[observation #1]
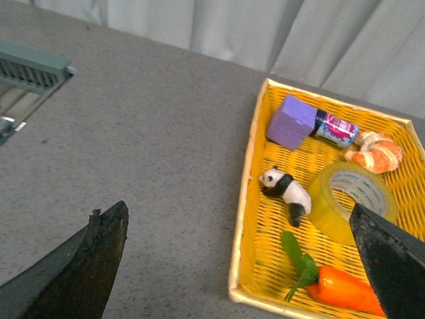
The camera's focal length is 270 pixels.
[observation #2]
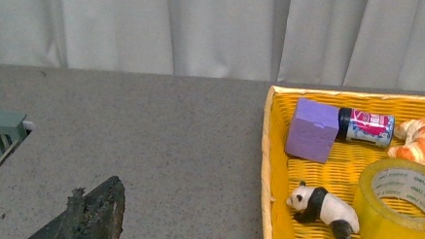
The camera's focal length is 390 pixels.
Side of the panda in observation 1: right.
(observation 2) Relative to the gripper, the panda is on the right.
